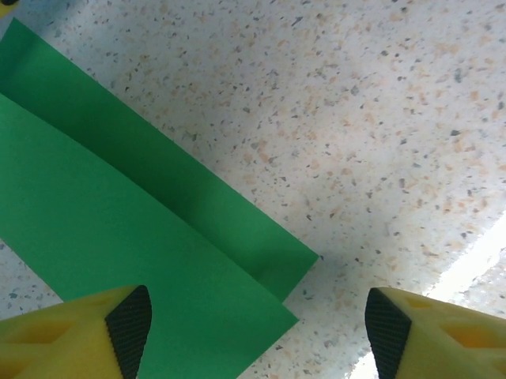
> How far vertically does the green sheet at (39, 79) sit from the gripper's forward line, in the gripper's own frame? (in inches) Spell it out.
Two inches up.
> How far is the green sheet at (39, 79) displaced sideways from the gripper fingers? (in inches) Spell it out.
Four inches to the left.
> Measure how far the green paper at (88, 230) is from the gripper's fingertips. (in inches) Spell it out.
Four inches.
> Approach-axis distance from fingertips to the green sheet at (39, 79), please. (in inches) Spell it out.
Four inches.
